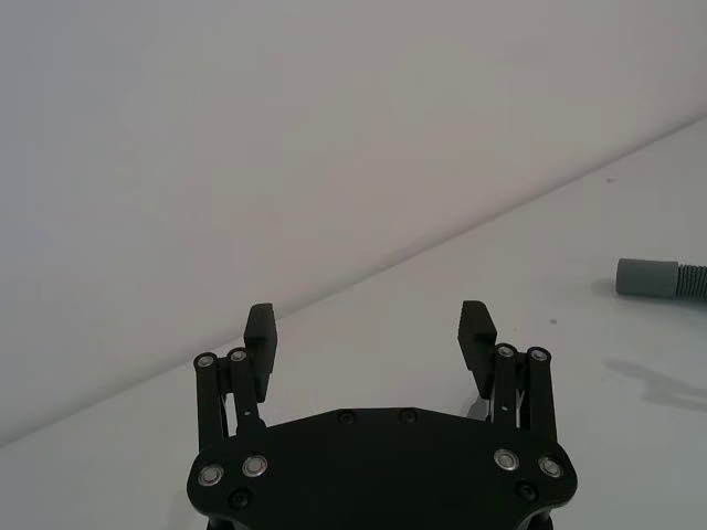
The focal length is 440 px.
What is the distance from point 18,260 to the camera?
11.26 inches

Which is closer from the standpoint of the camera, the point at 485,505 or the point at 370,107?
the point at 485,505

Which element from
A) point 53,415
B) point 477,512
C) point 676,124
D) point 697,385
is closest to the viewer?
point 477,512

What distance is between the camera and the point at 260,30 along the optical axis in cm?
30.7

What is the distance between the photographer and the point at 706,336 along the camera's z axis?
0.999 ft

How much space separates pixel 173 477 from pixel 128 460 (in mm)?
37

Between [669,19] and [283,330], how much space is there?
592 mm

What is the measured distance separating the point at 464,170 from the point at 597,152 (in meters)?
0.228

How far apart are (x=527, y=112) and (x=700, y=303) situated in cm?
26.0

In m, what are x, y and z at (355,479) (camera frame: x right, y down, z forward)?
(0.001, 0.044, 0.089)

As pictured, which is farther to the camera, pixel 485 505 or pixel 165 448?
pixel 165 448

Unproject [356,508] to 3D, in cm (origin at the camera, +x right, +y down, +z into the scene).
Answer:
(0.1, 4.7, 8.4)

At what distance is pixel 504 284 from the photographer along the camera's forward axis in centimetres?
39.4

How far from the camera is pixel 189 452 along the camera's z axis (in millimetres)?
278

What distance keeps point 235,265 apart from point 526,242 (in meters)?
0.292

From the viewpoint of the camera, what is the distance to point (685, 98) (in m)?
0.617

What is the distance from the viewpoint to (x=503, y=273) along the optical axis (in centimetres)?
40.7

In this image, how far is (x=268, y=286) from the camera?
0.401m

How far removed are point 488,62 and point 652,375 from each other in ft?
1.039

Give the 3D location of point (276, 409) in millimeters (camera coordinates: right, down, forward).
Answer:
(-53, 99, 301)

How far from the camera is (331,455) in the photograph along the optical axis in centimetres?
9.5

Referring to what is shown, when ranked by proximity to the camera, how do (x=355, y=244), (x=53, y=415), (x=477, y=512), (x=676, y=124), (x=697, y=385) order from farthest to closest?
(x=676, y=124) > (x=355, y=244) > (x=53, y=415) > (x=697, y=385) > (x=477, y=512)
